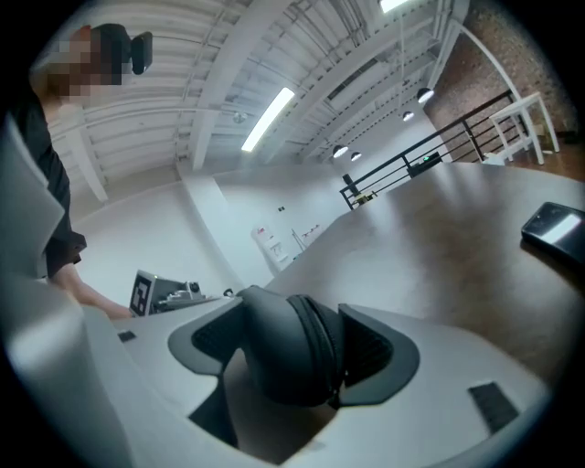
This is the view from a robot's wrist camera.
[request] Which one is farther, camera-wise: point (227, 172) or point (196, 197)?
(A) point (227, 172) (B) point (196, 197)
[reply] (A) point (227, 172)
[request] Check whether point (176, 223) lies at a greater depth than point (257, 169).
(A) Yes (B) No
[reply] (B) No
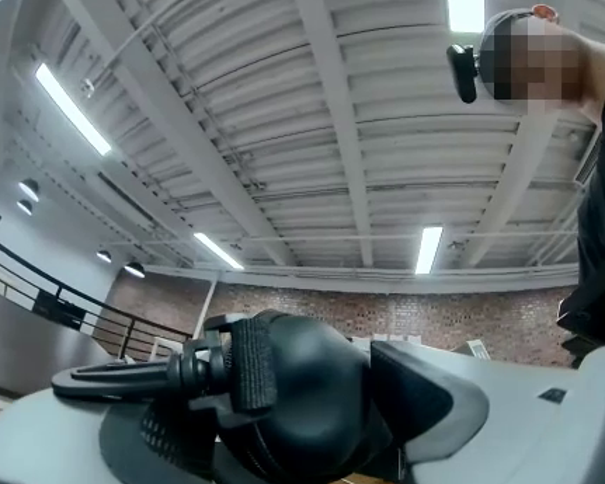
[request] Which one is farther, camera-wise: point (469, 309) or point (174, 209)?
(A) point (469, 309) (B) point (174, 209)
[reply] (B) point (174, 209)
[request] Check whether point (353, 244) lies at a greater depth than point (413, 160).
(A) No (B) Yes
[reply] (B) Yes
